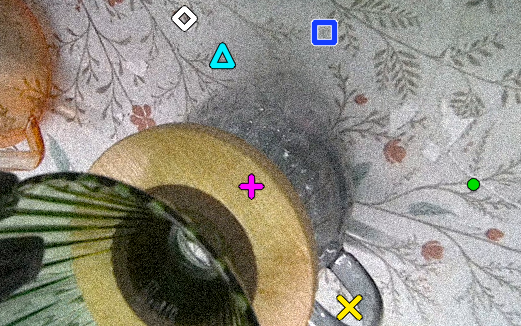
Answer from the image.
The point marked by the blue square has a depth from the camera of 232 millimetres.
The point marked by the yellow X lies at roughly 266 millimetres from the camera.
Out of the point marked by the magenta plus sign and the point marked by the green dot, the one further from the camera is the point marked by the green dot.
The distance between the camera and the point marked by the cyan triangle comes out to 249 millimetres.
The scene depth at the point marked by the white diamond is 250 millimetres.
